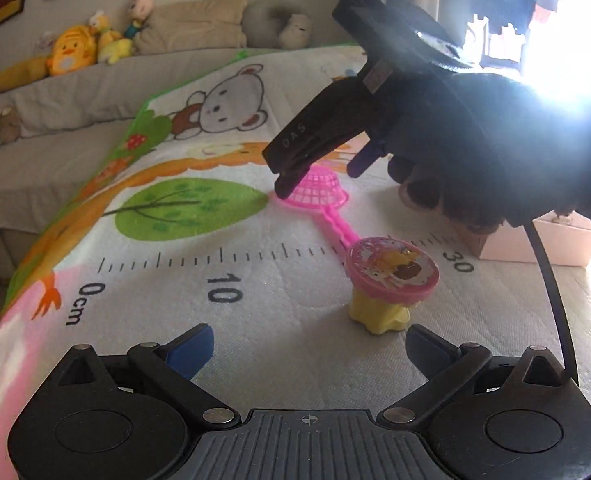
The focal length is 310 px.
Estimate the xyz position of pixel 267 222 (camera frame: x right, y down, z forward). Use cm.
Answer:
(-2.6, -1.6, 28.0)

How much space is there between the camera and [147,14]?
97.2 cm

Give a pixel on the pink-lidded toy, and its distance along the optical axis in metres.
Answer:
[390,283], 0.150 metres

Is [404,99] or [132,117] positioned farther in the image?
[132,117]

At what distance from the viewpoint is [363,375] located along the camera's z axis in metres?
0.15

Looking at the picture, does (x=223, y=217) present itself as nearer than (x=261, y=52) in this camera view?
Yes

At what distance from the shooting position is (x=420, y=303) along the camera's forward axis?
0.20 metres

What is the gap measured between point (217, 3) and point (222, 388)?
1.43 meters

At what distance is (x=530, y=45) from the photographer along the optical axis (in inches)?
60.80

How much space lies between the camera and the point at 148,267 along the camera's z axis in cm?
21.2

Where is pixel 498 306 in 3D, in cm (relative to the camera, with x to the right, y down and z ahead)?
(15.9, 5.1, 19.8)

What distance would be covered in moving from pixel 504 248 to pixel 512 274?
1.06 inches

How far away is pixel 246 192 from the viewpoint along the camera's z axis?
0.33m

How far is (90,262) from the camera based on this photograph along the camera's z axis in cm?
21.2

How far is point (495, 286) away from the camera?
218 mm

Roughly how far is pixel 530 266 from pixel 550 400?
10.60 inches

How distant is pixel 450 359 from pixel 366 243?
10.0cm
